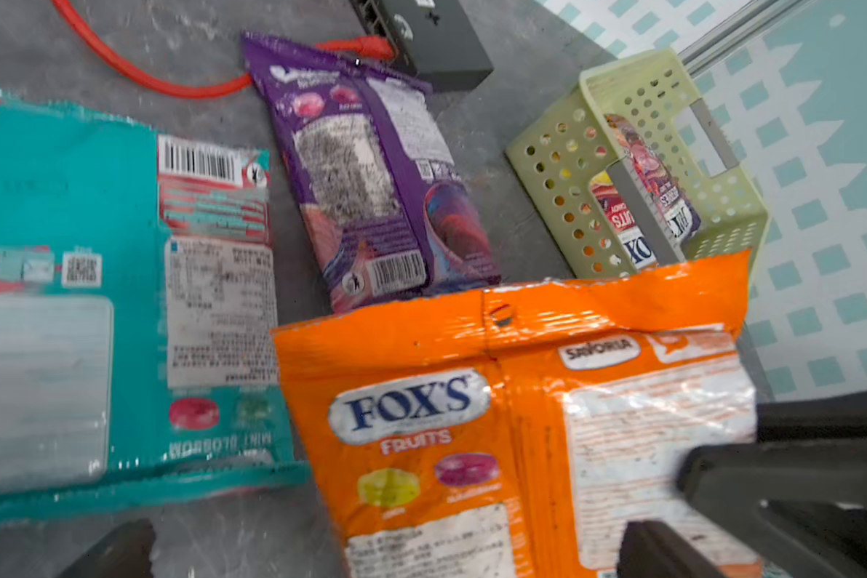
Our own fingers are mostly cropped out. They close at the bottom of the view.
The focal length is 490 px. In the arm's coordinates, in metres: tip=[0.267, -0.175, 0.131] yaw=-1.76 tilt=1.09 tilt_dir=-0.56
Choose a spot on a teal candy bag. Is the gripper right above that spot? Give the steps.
Teal candy bag: pixel (80, 390)
Going straight down, the gripper lands at: (197, 559)
Offset right in the picture ~ -0.053 m
Offset up in the picture ~ 0.047 m
Picture right, in the arm's axes = (cos(yaw), sin(yaw)) = (cos(-1.76), sin(-1.76)) = (-0.188, -0.982)
Picture up, in the arm's axes = (-sin(yaw), cos(yaw)) = (0.982, -0.188)
Move = offset right * picture right + offset up * picture up = -0.053 * (-0.188, -0.982) + 0.047 * (0.982, -0.188) = (0.056, 0.043) m
New position = tip + move = (0.267, -0.175) + (0.056, 0.043) = (0.323, -0.132) m
Distance to move = sqrt(0.056**2 + 0.043**2) = 0.071 m
Lined up (within 0.02 m)? 0.071 >= 0.02, so no
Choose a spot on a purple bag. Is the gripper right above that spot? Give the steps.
Purple bag: pixel (396, 232)
Going straight down, the gripper lands at: (197, 559)
Offset right in the picture ~ 0.073 m
Offset up in the picture ~ 0.147 m
Picture right, in the arm's axes = (cos(yaw), sin(yaw)) = (cos(-1.76), sin(-1.76)) = (-0.188, -0.982)
Picture up, in the arm's axes = (-sin(yaw), cos(yaw)) = (0.982, -0.188)
Move = offset right * picture right + offset up * picture up = 0.073 * (-0.188, -0.982) + 0.147 * (0.982, -0.188) = (0.131, -0.099) m
New position = tip + move = (0.267, -0.175) + (0.131, -0.099) = (0.398, -0.274) m
Distance to move = sqrt(0.131**2 + (-0.099)**2) = 0.164 m
Lined up (within 0.02 m)? 0.164 >= 0.02, so no
